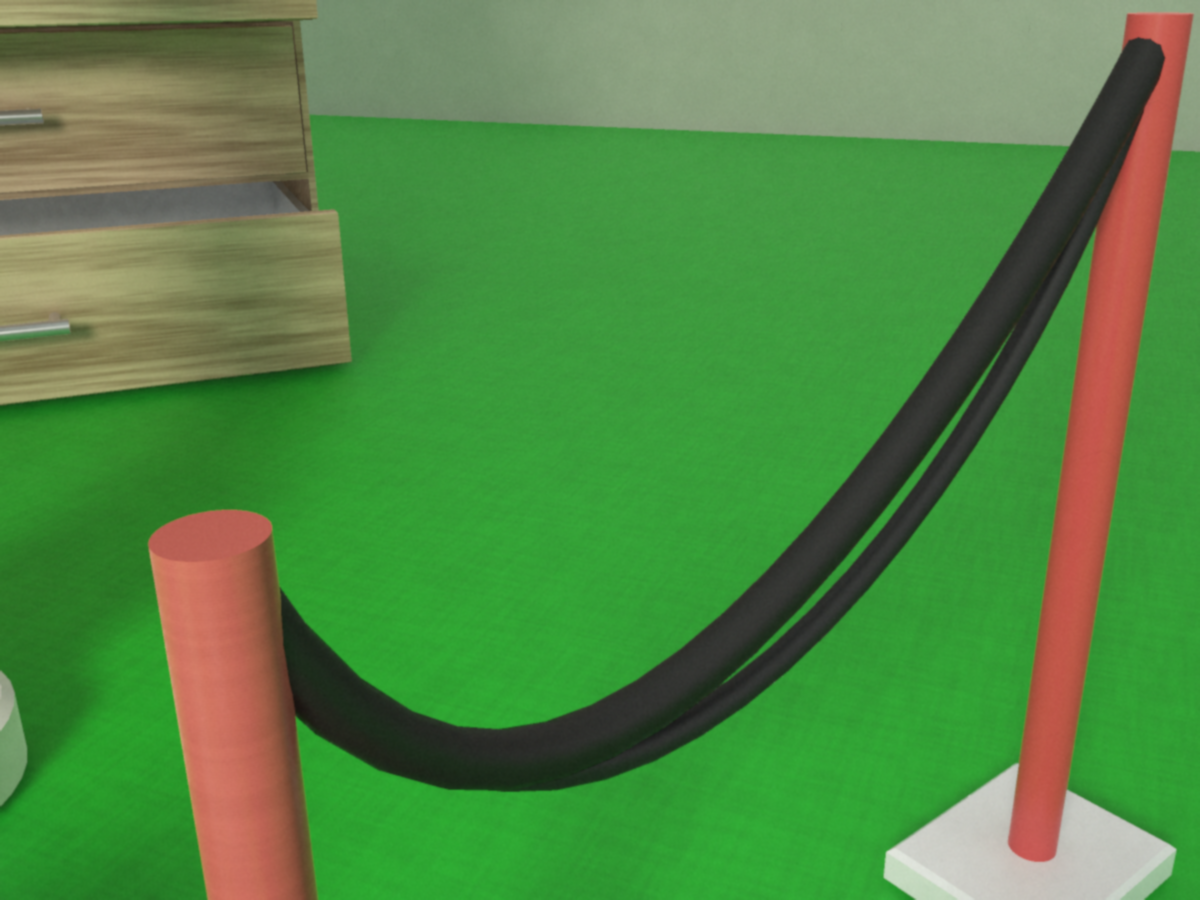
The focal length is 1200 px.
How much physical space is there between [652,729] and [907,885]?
0.201 metres

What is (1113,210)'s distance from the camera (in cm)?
32.6

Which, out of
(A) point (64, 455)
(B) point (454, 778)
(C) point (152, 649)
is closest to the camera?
(B) point (454, 778)

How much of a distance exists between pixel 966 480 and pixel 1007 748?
28.1cm

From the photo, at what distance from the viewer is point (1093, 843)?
0.412 meters

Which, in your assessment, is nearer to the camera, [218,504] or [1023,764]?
[1023,764]

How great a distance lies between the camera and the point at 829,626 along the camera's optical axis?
28.9 cm

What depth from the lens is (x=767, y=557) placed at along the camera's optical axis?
648mm

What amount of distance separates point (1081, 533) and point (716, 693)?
0.148m

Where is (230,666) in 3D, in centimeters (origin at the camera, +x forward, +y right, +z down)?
(18.1, -5.6, 3.3)

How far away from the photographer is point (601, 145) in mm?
2175

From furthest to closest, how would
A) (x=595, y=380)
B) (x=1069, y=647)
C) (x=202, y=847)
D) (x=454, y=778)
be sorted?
1. (x=595, y=380)
2. (x=1069, y=647)
3. (x=454, y=778)
4. (x=202, y=847)

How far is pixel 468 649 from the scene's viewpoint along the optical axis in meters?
0.563

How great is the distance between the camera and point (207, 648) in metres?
0.179

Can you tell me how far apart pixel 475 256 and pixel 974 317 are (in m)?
1.083

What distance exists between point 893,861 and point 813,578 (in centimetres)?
18.3

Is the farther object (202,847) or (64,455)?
(64,455)

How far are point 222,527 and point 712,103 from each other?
2.270 meters

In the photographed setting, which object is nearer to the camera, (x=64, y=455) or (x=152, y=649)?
(x=152, y=649)

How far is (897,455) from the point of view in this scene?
0.286 meters

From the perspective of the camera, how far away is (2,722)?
45.7cm

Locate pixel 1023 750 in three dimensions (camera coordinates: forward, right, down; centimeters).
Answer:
(39.6, 14.0, 9.9)

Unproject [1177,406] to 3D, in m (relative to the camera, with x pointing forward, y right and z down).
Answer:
(0.862, 0.416, -0.031)
